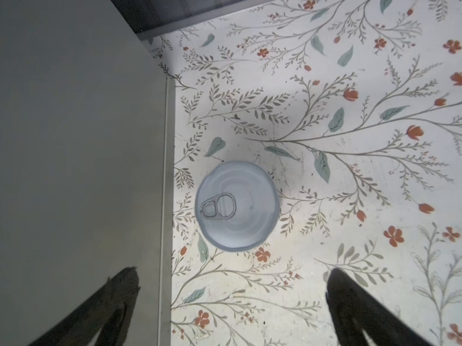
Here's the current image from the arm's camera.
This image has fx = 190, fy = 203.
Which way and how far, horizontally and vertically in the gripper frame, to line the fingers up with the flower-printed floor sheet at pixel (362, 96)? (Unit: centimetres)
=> 15.6 centimetres right and 5.6 centimetres up
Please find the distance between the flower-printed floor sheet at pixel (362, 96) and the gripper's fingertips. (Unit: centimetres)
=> 24.1 centimetres
